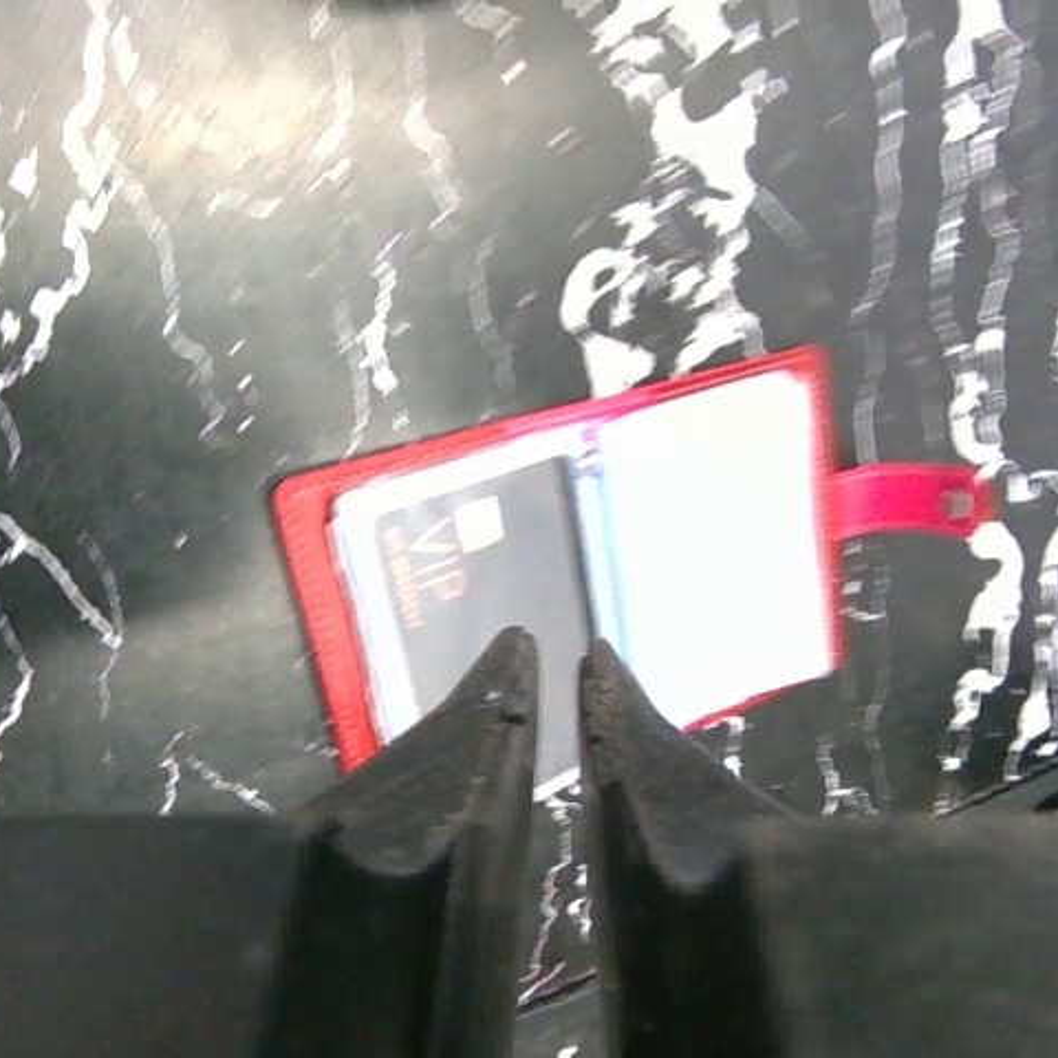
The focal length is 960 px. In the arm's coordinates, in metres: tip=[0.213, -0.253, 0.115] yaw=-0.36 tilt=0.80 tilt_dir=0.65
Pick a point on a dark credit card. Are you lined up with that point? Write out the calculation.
Dark credit card: pixel (479, 549)
Where the gripper would land, going straight down: (391, 546)
Offset right in the image ~ 0.022 m
Offset up in the image ~ -0.004 m
Image right, in the arm's axes = (cos(yaw), sin(yaw)) = (cos(-0.36), sin(-0.36)) = (0.936, -0.352)
Image up, in the arm's axes = (-sin(yaw), cos(yaw)) = (0.352, 0.936)
Move = offset right * image right + offset up * image up = 0.022 * (0.936, -0.352) + (-0.004) * (0.352, 0.936) = (0.019, -0.011) m
Goal = tip + move = (0.213, -0.253) + (0.019, -0.011) = (0.232, -0.264) m
Distance to move = sqrt(0.019**2 + (-0.011)**2) = 0.022 m
Lined up (within 0.02 m)? 0.022 >= 0.02, so no
